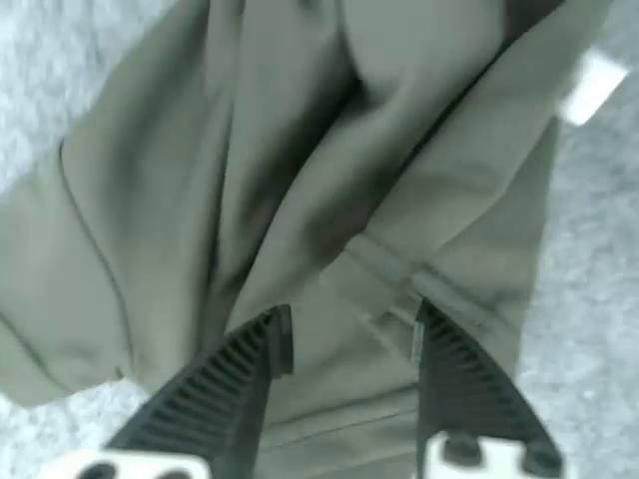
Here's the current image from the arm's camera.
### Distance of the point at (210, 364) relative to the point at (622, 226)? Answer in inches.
Around 5.3in

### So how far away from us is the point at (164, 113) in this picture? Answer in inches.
Around 5.6in

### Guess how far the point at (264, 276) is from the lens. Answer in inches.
Around 5.5in

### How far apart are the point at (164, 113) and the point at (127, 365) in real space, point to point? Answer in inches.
Around 3.4in

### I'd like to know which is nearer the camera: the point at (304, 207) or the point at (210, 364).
The point at (210, 364)

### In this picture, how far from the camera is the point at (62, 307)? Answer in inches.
Around 6.0in

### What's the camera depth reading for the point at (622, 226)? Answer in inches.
Around 5.8in

